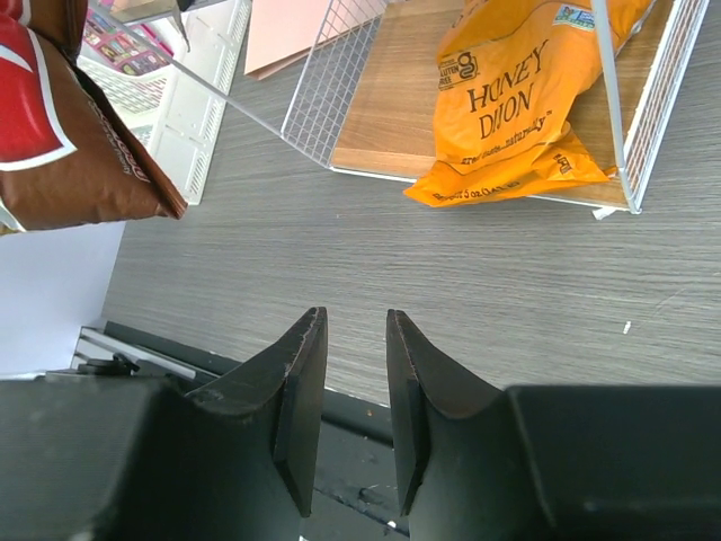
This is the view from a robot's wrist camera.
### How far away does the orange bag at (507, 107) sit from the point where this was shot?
Roughly 301 millimeters.

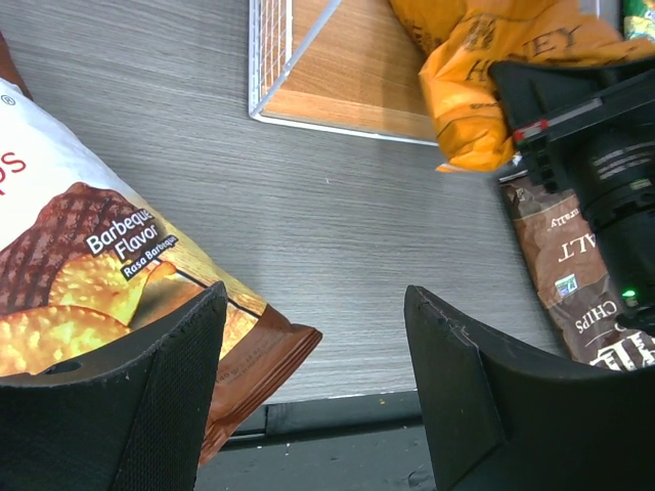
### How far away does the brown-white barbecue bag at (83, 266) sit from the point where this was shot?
Roughly 173 millimeters.

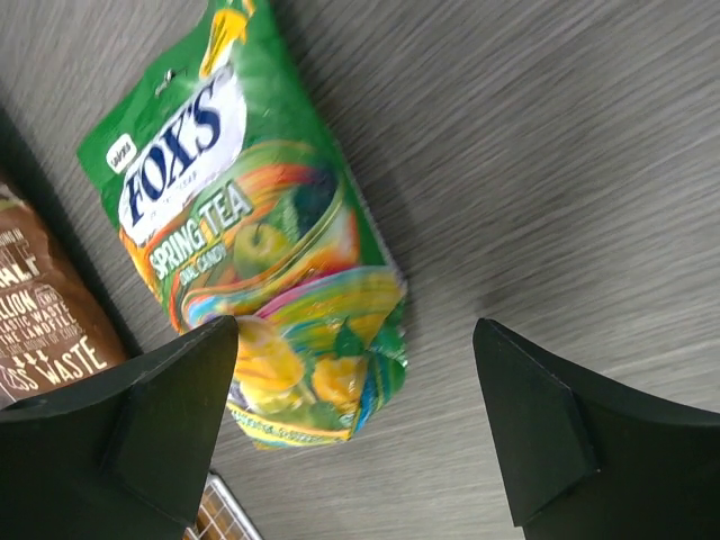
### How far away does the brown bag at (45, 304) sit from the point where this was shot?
Roughly 217 millimeters.

